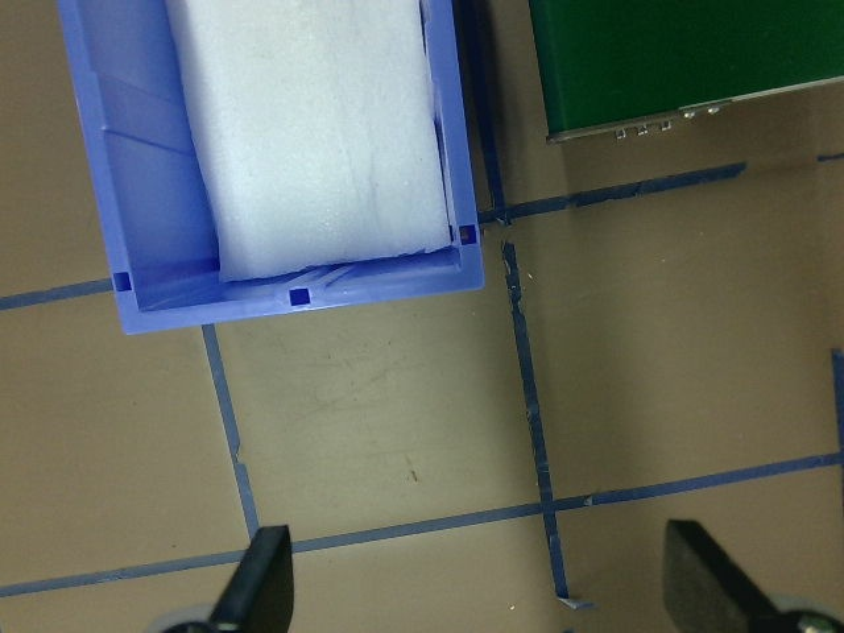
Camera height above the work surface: 46.8 centimeters
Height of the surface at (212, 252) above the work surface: 2.6 centimeters
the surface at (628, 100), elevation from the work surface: 7.0 centimeters
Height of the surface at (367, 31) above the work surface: 3.1 centimeters
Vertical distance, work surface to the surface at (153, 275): 11.4 centimeters
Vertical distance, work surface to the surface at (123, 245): 13.7 centimeters
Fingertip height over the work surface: 31.8 centimeters
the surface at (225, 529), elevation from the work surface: 0.0 centimeters
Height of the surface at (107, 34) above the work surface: 11.4 centimeters
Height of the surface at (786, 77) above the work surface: 7.2 centimeters
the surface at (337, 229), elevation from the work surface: 3.1 centimeters
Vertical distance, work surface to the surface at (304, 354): 0.0 centimeters
